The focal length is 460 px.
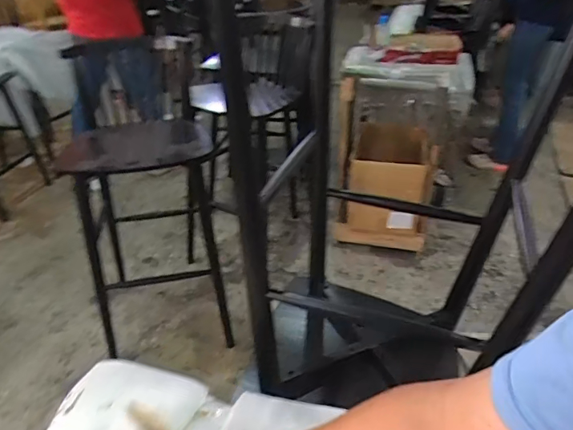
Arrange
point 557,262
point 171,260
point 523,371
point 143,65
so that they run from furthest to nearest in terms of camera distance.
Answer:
point 171,260, point 143,65, point 557,262, point 523,371

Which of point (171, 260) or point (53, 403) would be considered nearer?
point (53, 403)

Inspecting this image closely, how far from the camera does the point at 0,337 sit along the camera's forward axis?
170.7cm

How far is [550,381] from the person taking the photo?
0.854 feet

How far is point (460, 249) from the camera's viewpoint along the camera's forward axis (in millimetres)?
2179

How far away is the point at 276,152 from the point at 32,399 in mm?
1555

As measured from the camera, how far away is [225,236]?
2.19 meters

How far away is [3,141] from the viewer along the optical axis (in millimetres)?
2484

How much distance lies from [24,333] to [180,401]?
130.8cm

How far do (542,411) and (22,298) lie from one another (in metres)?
2.04

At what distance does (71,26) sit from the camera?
2.21m

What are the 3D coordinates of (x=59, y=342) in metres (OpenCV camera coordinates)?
(-0.850, 0.476, 1.732)

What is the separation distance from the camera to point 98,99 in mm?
1469

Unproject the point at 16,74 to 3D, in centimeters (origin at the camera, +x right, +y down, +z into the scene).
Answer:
(-128.7, -67.0, 220.2)

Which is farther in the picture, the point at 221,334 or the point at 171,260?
the point at 171,260

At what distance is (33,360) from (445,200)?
6.626ft

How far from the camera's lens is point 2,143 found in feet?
8.14

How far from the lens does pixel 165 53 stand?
1458mm

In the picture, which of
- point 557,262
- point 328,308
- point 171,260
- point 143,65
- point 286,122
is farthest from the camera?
point 286,122

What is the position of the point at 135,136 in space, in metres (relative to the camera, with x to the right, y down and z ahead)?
(-0.444, -0.230, 1.362)

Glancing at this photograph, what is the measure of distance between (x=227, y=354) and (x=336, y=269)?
0.70m

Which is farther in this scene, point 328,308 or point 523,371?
point 328,308

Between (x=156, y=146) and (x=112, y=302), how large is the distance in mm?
725
